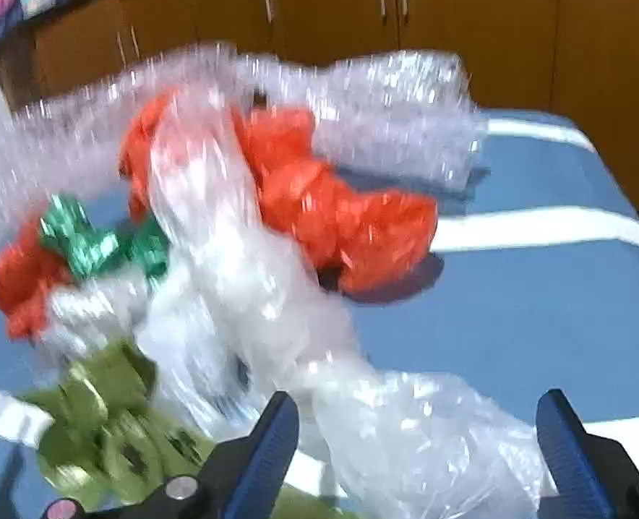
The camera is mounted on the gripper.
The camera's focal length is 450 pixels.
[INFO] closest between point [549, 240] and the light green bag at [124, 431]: the light green bag at [124, 431]
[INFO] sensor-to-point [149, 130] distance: 8 inches
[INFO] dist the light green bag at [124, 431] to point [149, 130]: 6 inches
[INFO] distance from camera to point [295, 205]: 8 inches
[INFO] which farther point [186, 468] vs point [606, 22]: point [606, 22]
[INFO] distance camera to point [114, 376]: 5 inches
